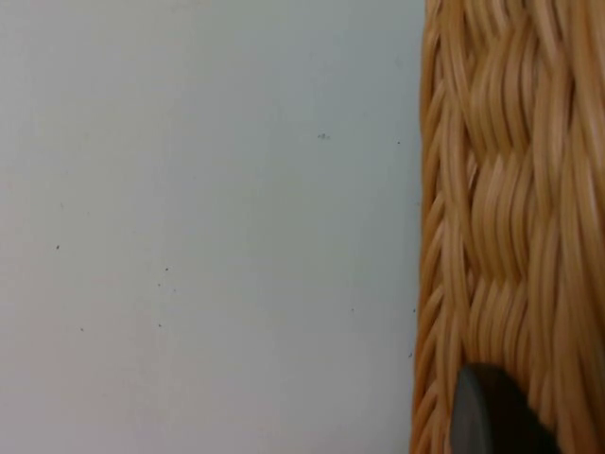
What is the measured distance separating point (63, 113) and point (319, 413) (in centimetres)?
16.3

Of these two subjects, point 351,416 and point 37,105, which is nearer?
point 37,105

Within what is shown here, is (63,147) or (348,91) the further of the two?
(348,91)

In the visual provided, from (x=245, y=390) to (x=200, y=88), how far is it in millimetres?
127

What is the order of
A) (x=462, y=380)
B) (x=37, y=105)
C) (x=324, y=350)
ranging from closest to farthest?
1. (x=462, y=380)
2. (x=37, y=105)
3. (x=324, y=350)

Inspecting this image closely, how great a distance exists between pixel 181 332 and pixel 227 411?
38 millimetres

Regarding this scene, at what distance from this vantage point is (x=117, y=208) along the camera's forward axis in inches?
8.72

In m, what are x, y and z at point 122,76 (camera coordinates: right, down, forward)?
(-0.071, -0.063, 0.227)

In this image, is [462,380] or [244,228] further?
[244,228]

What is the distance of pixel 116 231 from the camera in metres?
0.221

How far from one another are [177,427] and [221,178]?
0.101 meters

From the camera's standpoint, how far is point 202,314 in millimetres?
236

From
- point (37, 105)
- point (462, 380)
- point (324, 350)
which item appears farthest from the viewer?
point (324, 350)

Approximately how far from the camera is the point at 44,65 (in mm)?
212

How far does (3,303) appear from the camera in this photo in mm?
199

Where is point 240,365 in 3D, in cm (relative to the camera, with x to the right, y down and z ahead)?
(-2.7, 5.3, 24.3)

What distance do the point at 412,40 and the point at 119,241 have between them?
180mm

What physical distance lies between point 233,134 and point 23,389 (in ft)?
0.415

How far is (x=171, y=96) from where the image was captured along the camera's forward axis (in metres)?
0.236

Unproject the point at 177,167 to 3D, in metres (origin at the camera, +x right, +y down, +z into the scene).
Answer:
(-0.052, -0.028, 0.235)

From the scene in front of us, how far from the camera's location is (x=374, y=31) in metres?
0.291

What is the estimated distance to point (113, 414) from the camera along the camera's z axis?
0.215 meters

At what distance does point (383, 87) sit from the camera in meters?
0.290
